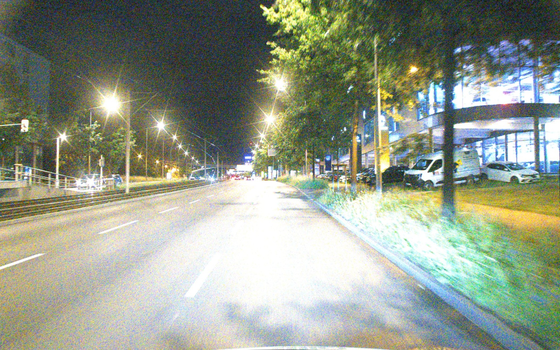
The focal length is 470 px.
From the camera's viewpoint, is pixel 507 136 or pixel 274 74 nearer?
pixel 274 74

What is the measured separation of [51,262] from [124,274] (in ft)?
6.11

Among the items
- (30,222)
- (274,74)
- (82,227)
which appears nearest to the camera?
(82,227)

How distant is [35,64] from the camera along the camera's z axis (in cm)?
7689

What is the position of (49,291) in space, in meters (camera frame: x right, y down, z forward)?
(-3.01, 1.45, 6.03)

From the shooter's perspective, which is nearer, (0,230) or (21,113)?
(0,230)

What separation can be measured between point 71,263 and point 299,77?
1558 cm

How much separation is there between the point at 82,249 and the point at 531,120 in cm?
4366

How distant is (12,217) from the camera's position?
49.5 feet

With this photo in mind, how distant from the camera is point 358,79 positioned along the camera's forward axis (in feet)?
58.8

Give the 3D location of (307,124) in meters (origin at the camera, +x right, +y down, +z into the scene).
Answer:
(2.19, -4.28, 44.13)

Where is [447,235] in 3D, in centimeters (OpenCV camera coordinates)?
(290, 107, 836)

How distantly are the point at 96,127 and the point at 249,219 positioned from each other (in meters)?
57.1

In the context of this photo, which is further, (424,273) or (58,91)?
(58,91)

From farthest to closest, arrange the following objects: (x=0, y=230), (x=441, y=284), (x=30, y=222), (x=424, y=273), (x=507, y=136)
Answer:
(x=507, y=136) → (x=30, y=222) → (x=0, y=230) → (x=424, y=273) → (x=441, y=284)

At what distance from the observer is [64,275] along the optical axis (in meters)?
6.87

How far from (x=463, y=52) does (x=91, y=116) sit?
6737 centimetres

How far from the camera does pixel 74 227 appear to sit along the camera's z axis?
12.4m

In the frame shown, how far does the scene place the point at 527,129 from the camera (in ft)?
148

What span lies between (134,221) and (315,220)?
5579 mm

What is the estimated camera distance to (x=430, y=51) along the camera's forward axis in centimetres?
1122

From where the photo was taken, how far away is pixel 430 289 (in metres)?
6.35

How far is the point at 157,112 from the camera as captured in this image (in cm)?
3544
